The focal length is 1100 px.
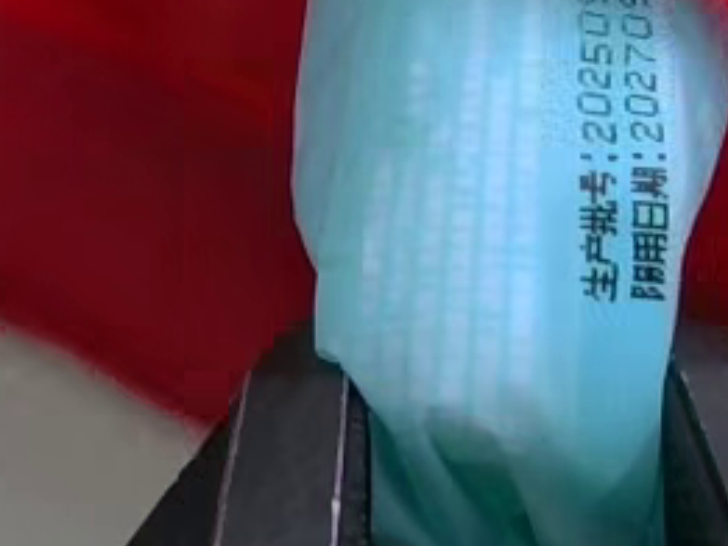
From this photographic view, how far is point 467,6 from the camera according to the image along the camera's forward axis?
0.08 metres

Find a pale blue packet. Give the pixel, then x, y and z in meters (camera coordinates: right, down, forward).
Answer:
(517, 168), at (0.010, -0.007, 0.074)

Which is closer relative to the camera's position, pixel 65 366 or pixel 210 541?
pixel 210 541

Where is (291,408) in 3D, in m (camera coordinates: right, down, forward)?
(-0.005, 0.009, 0.070)

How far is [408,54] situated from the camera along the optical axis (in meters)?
0.08

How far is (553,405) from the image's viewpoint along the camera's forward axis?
0.223 feet

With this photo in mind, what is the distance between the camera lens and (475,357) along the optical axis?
0.07 meters

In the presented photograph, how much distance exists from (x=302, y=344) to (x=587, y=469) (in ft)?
0.07

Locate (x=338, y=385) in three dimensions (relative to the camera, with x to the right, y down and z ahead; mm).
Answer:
(-2, 7, 71)

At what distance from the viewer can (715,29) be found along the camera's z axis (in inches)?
3.36

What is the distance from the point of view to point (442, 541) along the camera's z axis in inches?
2.85

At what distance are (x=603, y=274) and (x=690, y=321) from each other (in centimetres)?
1.2

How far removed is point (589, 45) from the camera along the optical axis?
79mm

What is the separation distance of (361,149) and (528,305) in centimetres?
1.7

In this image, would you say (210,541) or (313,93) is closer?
(210,541)

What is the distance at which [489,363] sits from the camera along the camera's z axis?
6.9cm

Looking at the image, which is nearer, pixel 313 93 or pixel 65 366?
pixel 313 93
